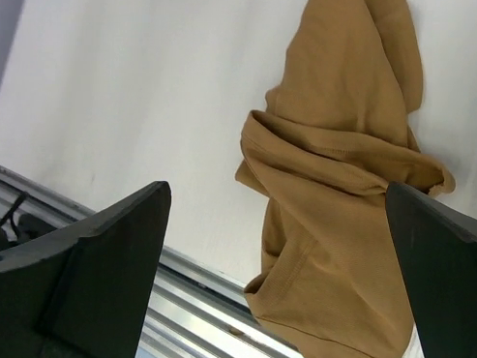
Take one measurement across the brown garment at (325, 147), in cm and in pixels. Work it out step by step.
Actual span: about 20.0 cm
Endpoints: (245, 124), (452, 184)
Span in the image = sqrt((452 - 245)^2 + (184 - 124)^2) = 216 px
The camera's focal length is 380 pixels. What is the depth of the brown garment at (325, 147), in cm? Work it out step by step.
Distance = focal length * actual span / span in the image = 380 * 20.0 / 216 = 35.2 cm
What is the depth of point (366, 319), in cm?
33.2
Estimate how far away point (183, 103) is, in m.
0.48
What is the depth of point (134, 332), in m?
0.11
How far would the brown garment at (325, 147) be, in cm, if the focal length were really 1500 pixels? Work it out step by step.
Distance = focal length * actual span / span in the image = 1500 * 20.0 / 216 = 138.9 cm
